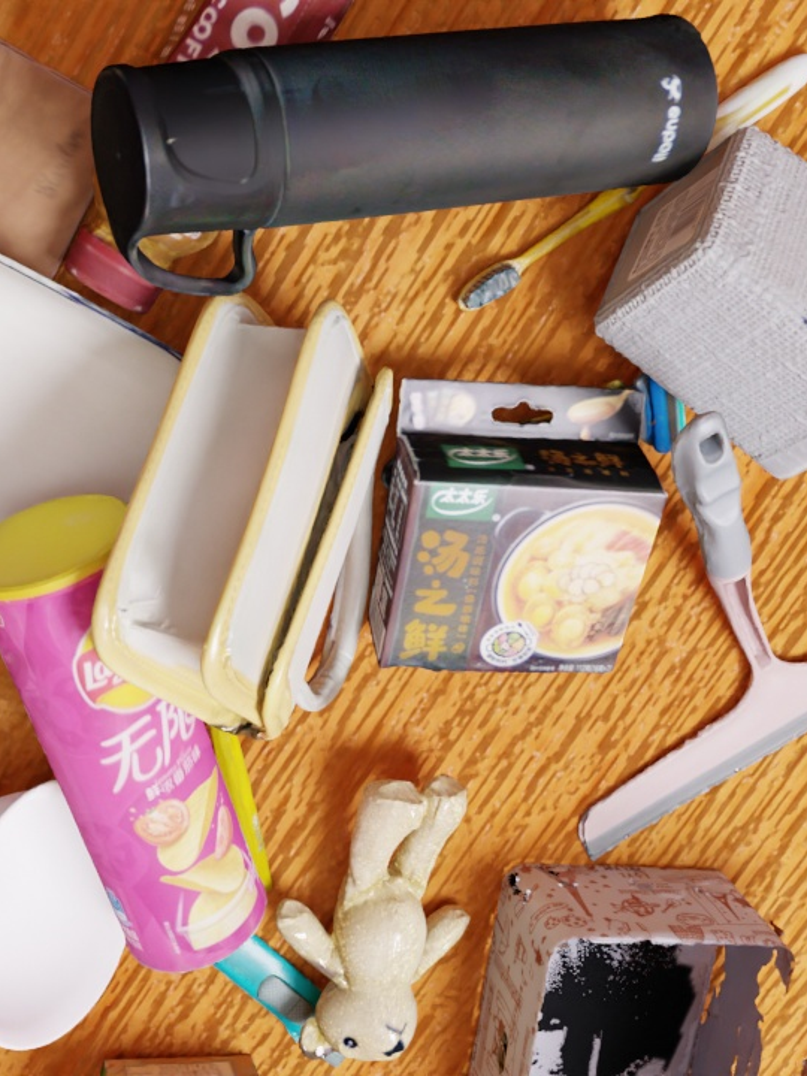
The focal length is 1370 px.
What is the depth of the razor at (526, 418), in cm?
62.9
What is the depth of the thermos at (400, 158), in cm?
53.6
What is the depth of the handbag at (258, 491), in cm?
57.5
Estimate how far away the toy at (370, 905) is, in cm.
66.3
